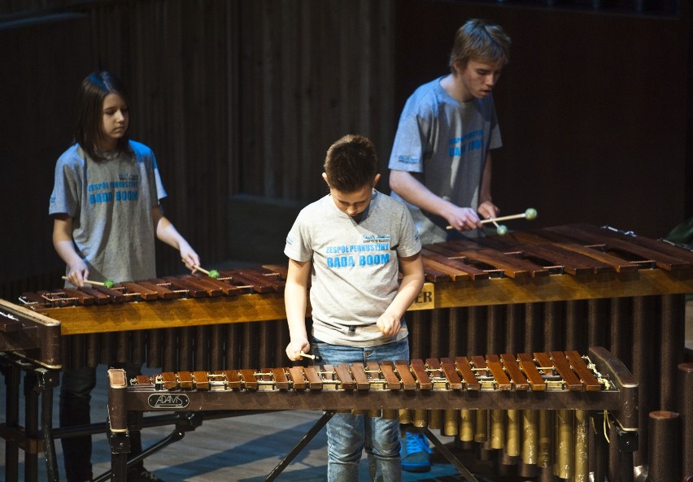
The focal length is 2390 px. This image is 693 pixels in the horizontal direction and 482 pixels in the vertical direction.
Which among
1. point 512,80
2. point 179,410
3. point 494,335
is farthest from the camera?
point 512,80

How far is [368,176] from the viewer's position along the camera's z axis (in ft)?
25.5

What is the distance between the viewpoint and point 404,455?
10.6m

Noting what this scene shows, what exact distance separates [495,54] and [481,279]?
1386 millimetres

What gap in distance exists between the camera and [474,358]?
26.6ft

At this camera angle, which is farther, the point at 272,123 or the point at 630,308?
the point at 272,123

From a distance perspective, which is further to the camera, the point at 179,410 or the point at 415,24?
the point at 415,24

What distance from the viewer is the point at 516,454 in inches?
316

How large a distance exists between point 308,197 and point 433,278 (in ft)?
30.9

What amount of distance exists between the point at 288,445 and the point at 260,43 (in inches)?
295

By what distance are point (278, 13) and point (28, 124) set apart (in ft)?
9.83

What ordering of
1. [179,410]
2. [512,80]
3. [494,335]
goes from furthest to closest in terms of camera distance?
1. [512,80]
2. [494,335]
3. [179,410]

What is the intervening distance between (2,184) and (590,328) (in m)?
6.75

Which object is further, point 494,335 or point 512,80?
point 512,80

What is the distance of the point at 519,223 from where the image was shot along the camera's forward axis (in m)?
16.1

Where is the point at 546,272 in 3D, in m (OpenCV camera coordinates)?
(0.76, 0.12, 9.05)

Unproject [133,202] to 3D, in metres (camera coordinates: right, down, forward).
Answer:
(-0.89, -0.16, 9.93)

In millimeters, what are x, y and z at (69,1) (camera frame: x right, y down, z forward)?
(-1993, -1727, 17172)

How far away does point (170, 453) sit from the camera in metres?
10.9

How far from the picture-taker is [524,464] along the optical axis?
356 inches

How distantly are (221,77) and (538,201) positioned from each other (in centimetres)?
316

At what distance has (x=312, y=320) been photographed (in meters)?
8.59

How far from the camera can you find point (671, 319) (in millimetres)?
9320
